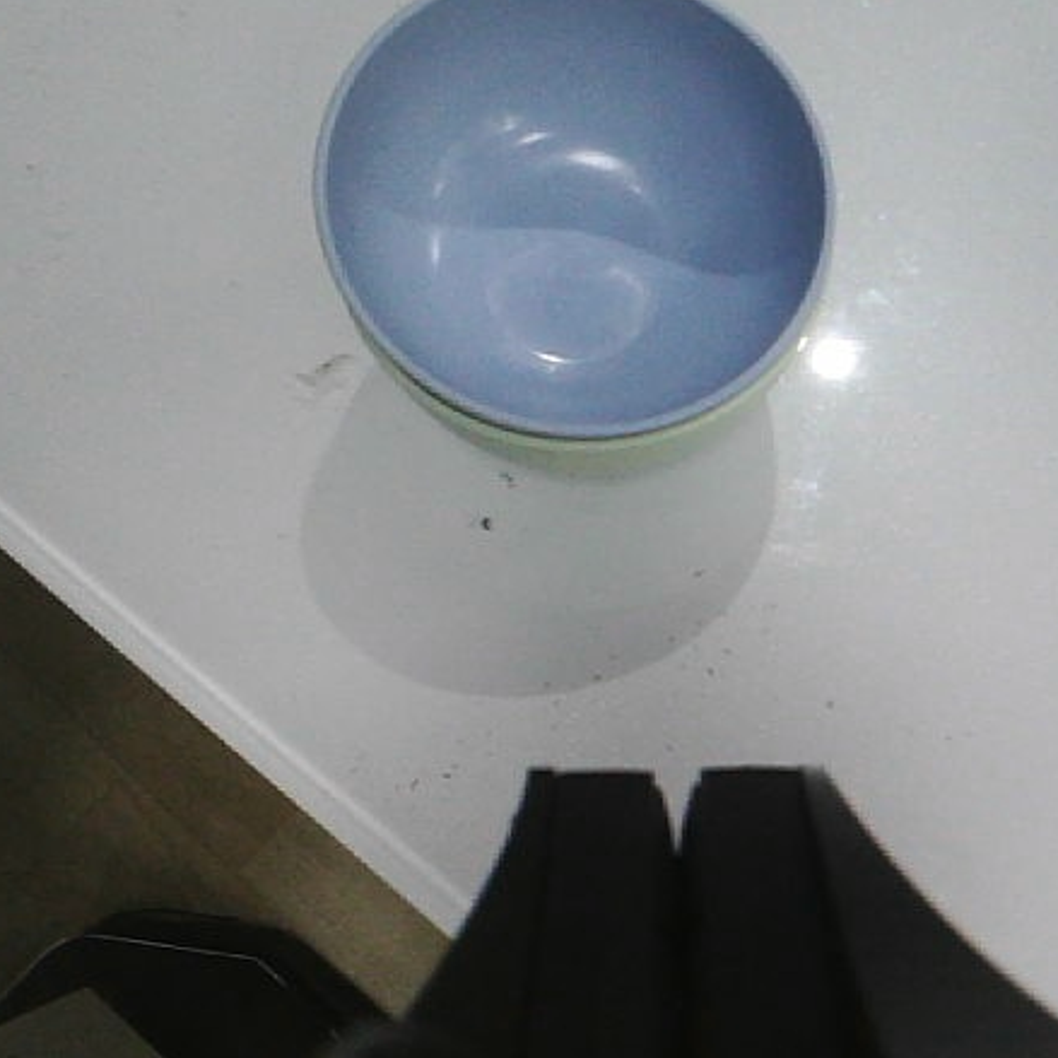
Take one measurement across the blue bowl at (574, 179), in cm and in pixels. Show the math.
Actual size ≈ 13.4 cm
Edge pixels: (319, 213), (827, 213)
Size in pixels = 827 − 319 = 508 px
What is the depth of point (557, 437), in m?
0.298
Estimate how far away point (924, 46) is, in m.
0.429
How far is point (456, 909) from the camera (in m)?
0.309
